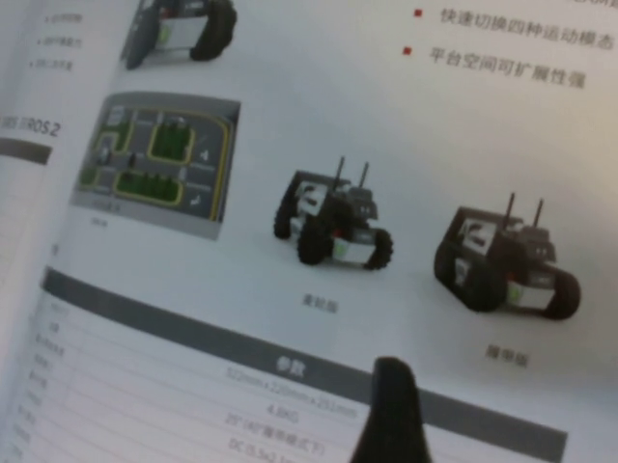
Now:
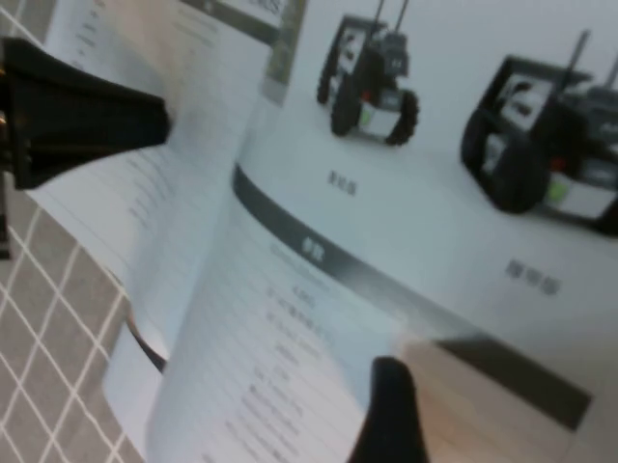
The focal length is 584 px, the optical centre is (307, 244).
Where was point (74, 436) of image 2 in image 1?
out of view
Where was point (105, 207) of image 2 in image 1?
out of view
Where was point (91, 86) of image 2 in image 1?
out of view
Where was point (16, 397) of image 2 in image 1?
out of view
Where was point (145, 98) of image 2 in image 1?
out of view
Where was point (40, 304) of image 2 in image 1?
out of view
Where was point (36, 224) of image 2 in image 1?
out of view
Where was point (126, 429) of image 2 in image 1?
out of view
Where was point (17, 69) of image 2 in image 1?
out of view
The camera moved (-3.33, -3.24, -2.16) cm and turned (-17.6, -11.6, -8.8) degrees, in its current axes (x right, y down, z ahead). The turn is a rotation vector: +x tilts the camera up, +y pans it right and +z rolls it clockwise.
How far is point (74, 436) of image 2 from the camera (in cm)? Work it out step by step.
Match in image 1: out of view, so can't triangulate
Depth by eye ≈ 35.7 cm
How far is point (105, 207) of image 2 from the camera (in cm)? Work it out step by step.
Match in image 1: out of view, so can't triangulate
Depth by eye ≈ 33.1 cm
